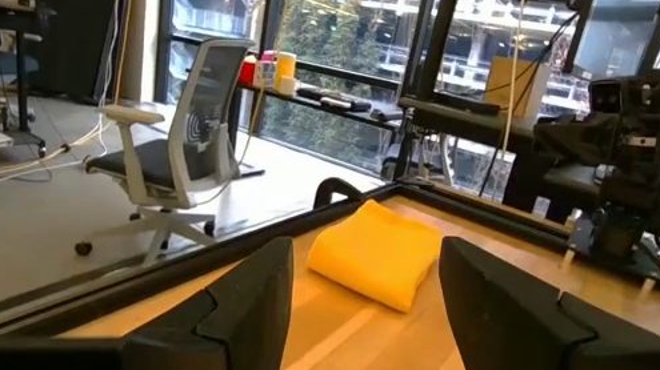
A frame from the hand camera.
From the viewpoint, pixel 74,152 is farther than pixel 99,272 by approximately 1.35 m.
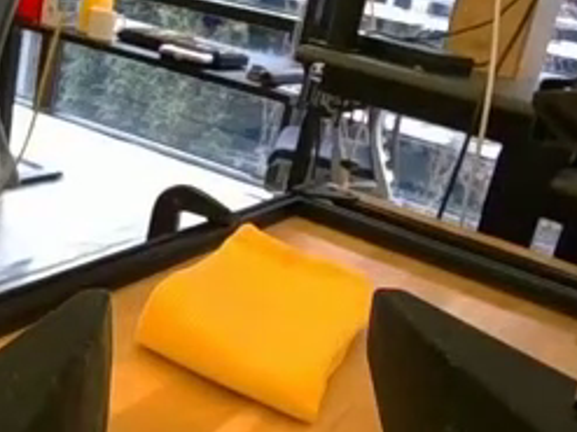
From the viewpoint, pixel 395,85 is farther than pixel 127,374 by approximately 0.75 m.
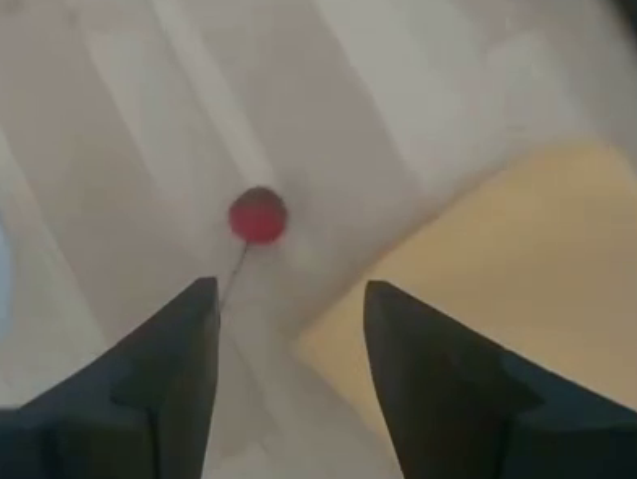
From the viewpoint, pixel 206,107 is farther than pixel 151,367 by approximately 0.15 m.
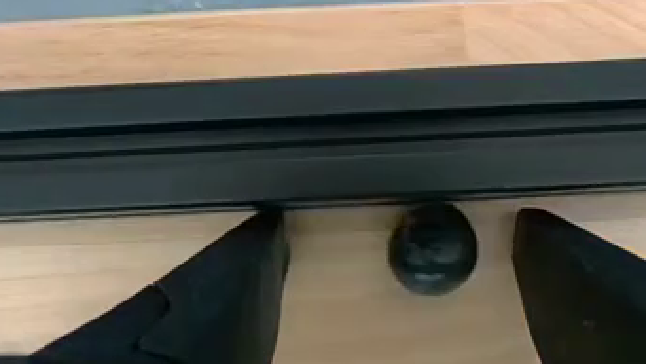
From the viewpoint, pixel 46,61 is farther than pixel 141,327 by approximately 0.04 m.
